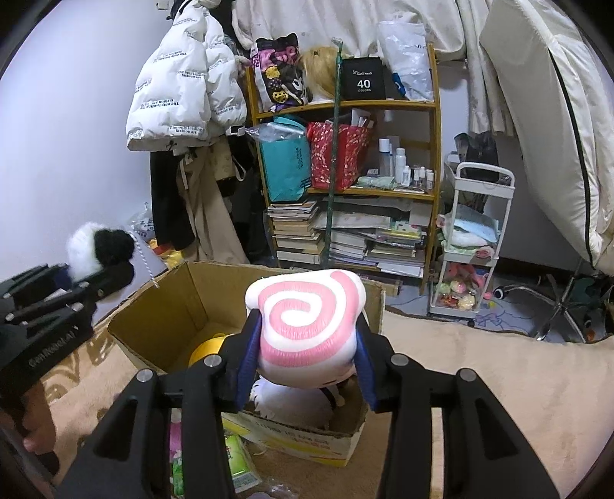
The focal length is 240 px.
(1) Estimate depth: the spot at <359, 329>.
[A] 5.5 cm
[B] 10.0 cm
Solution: B
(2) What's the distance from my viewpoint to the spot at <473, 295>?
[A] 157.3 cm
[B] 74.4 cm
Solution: B
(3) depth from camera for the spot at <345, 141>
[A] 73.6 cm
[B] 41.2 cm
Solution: A
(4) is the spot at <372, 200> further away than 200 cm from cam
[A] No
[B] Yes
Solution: A
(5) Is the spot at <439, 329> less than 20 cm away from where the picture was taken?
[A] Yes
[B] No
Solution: B
